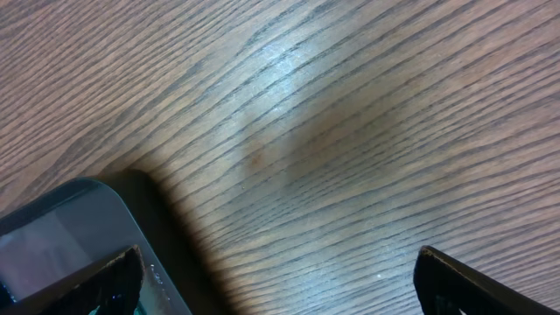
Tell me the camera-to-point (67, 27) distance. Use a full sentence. In camera coordinates, point (67, 27) has a depth of 7.2 in.
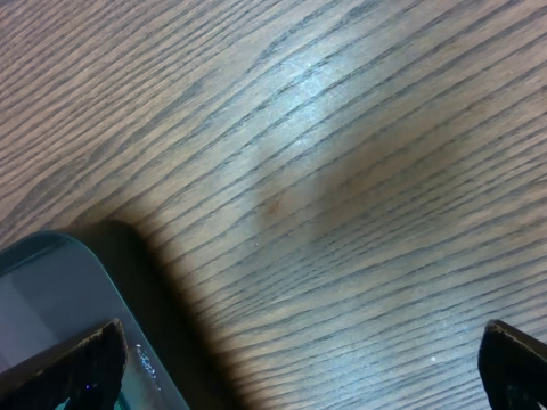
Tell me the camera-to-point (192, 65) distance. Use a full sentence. In camera coordinates, point (192, 65) has a depth of 7.1 in.
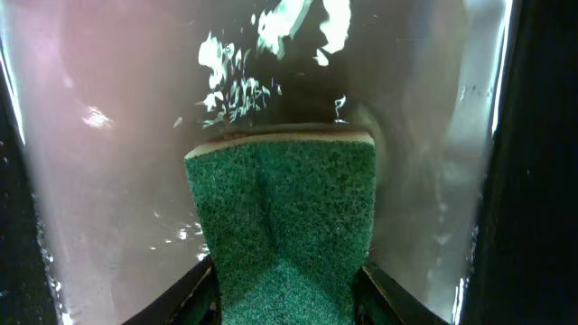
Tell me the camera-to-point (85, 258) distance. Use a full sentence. In camera coordinates, point (85, 258) has a depth of 4.7 in.
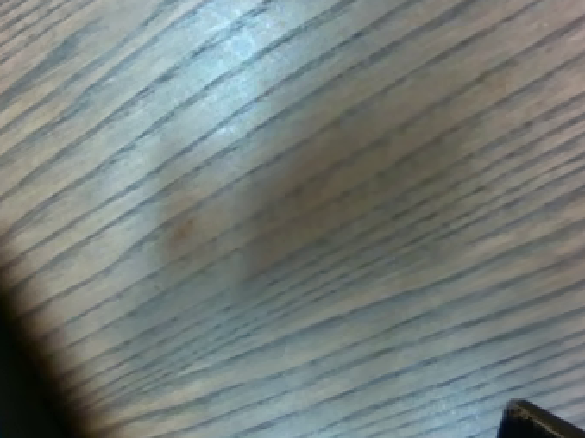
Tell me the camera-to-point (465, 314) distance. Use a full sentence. In camera coordinates, point (465, 314) has a depth of 7.6 in.
